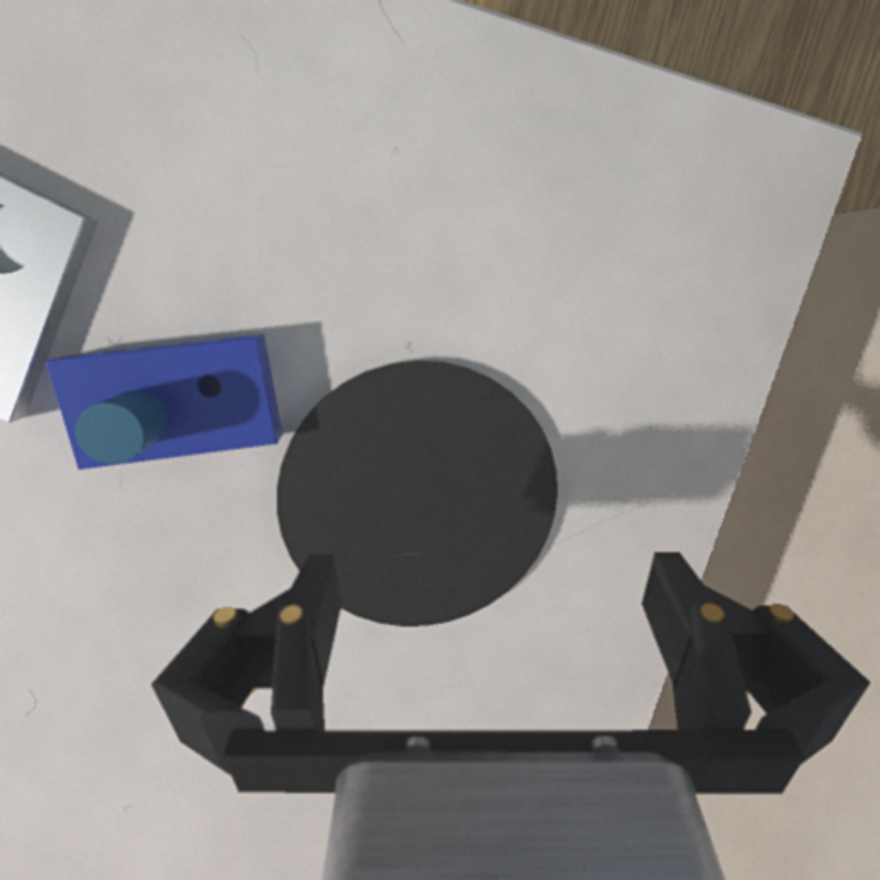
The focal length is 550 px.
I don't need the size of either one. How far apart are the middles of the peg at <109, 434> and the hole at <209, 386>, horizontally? About 1.0 inches
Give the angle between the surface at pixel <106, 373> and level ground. About 0°
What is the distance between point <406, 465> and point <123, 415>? About 3.5 inches
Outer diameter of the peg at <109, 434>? About 0.7 inches
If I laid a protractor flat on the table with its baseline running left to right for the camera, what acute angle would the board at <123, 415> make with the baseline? About 6°
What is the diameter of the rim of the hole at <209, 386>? About 0.3 inches
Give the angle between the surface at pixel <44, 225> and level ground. About 0°
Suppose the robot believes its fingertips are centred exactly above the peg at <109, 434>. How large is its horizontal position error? About 4.3 inches
